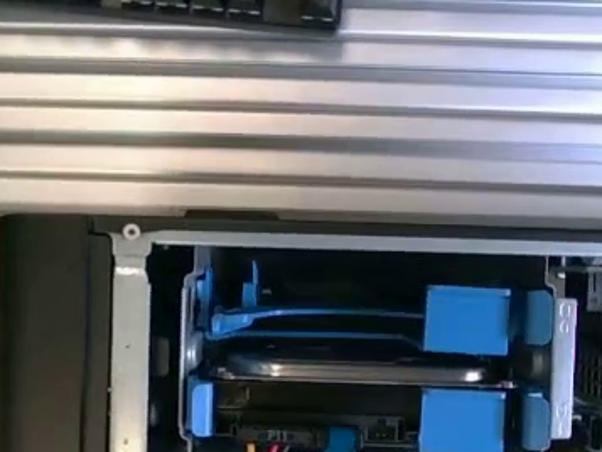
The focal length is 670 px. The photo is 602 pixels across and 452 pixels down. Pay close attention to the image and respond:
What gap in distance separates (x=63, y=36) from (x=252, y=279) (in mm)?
210

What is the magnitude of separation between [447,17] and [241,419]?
26.6 centimetres

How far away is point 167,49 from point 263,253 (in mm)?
172

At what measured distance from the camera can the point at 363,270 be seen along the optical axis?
0.247 meters

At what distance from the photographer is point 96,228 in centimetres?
19.2

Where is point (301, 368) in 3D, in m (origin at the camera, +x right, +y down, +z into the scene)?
(0.000, 0.046, 0.212)

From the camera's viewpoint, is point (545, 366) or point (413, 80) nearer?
point (545, 366)

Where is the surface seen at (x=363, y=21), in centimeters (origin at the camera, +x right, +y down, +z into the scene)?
(3.4, -11.3, 37.6)

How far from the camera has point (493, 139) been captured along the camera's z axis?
374mm

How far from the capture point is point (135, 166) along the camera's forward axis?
14.44 inches

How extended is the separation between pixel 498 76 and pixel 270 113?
0.127 meters

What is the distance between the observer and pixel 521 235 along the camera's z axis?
19.8 centimetres

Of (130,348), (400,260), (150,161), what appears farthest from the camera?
(150,161)

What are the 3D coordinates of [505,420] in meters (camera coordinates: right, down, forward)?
(0.064, 0.061, 0.207)

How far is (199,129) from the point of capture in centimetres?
36.9

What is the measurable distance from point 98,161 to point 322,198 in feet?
0.413

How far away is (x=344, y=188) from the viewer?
37.0 centimetres

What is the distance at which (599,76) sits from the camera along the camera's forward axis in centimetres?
37.9

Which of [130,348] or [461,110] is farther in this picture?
[461,110]

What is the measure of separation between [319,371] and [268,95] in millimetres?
201

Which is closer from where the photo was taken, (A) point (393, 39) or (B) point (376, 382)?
(B) point (376, 382)

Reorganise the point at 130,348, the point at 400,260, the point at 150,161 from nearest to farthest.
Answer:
the point at 130,348 < the point at 400,260 < the point at 150,161

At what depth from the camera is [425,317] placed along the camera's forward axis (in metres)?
0.208
